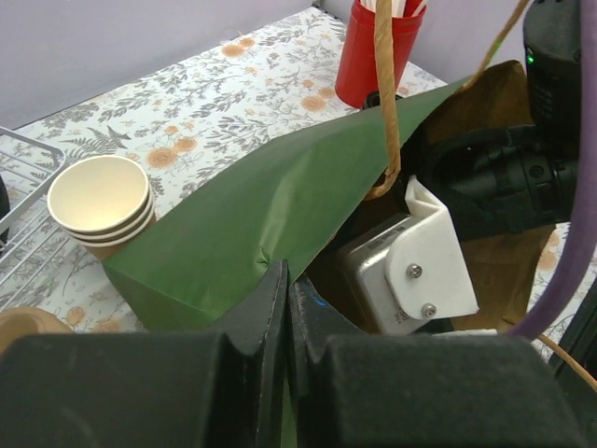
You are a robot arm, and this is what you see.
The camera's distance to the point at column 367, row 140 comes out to 15.4 cm.
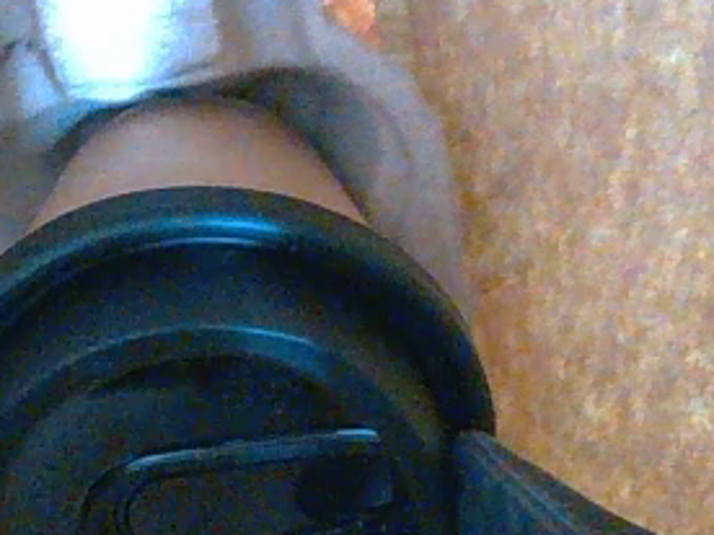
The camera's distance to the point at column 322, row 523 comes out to 14.5 cm.
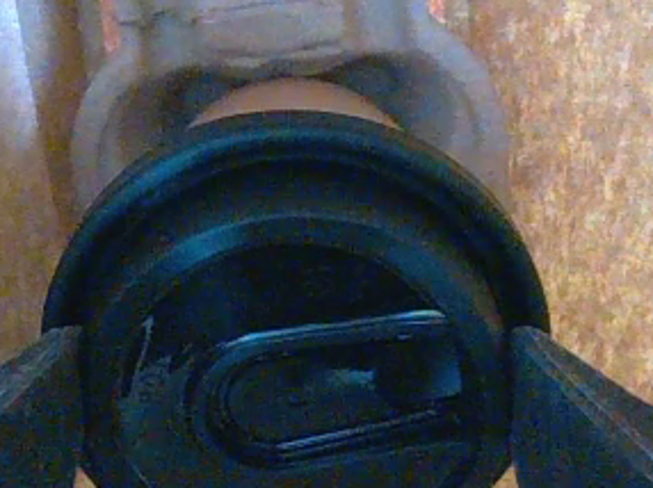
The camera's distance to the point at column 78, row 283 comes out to 10.6 cm.
